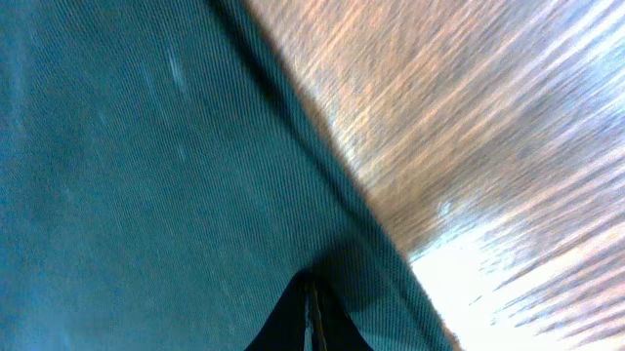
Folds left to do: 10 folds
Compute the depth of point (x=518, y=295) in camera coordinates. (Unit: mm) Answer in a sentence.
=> In this image, the depth of point (x=518, y=295) is roughly 78 mm.
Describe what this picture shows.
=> A dark teal piece of cloth lies on a brown wood-grain surface, with the dark tips of a gripper at the bottom edge.
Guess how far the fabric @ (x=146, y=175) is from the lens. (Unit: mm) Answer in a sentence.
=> The photo places the fabric @ (x=146, y=175) at a depth of 97 mm.
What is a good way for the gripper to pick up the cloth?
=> Pinch the cloth near its edge and lift it slowly so that it doesn't slip.
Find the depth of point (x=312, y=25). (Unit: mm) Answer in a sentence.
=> Seen from the camera, point (x=312, y=25) lies at a depth of 66 mm.
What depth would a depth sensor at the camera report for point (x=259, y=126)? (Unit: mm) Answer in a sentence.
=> The photo places point (x=259, y=126) at a depth of 79 mm.
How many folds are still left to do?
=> There are 10 folds left to do.
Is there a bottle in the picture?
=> No, there isn't.
